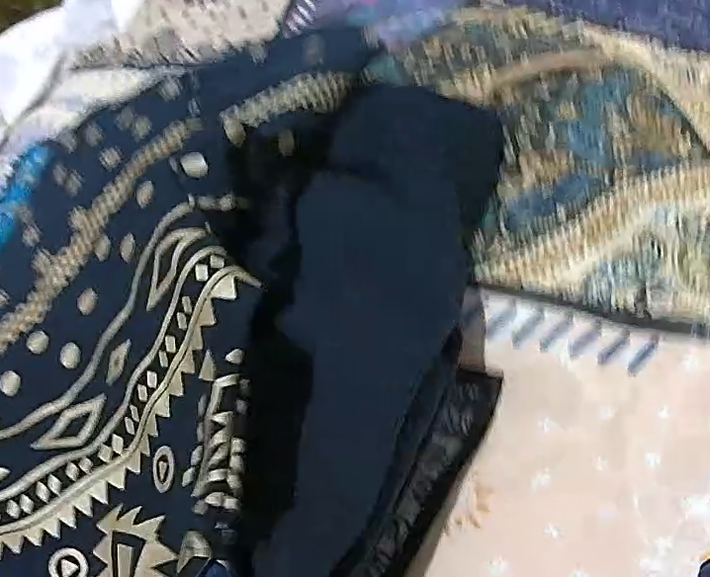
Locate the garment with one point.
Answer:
(110, 395)

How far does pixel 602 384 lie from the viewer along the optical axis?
0.18m

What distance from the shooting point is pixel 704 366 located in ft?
0.55

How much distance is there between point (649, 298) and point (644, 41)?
0.545 feet

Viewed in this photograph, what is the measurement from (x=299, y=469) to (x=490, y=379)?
7.3cm

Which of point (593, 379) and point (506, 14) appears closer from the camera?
point (593, 379)

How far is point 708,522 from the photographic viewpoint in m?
0.14

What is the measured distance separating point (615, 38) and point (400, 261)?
193mm

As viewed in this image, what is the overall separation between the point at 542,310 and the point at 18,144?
19.40 inches

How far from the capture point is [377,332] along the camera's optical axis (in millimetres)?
170

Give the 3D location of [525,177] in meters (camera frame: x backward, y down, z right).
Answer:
(-0.230, -0.045, 0.065)

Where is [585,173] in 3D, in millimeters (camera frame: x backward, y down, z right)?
(-223, -47, 88)

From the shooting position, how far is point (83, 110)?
0.49 meters

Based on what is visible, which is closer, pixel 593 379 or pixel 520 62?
pixel 593 379

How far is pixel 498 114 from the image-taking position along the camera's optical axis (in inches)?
9.74

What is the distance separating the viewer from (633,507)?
0.490 feet

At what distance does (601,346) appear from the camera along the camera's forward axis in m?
0.18

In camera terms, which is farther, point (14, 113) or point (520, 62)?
point (14, 113)

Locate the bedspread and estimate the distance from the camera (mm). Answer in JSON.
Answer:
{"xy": [654, 513], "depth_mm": 146}
